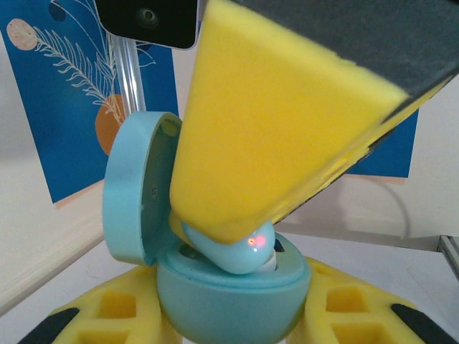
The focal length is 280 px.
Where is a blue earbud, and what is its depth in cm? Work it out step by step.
Location: (229, 249)
Edge pixels: (196, 249), (273, 247)
Span in pixels = sqrt((273 - 196)**2 + (249 - 247)**2) = 77 px
Real span ~ 1.7 cm
Distance from the camera = focal length * real span / span in pixels = 280 * 1.7 / 77 = 6.2 cm
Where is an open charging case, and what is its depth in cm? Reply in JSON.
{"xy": [229, 304], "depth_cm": 5.5}
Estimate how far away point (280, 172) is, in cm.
4.3
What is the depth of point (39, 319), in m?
0.448
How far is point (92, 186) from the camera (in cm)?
65.4
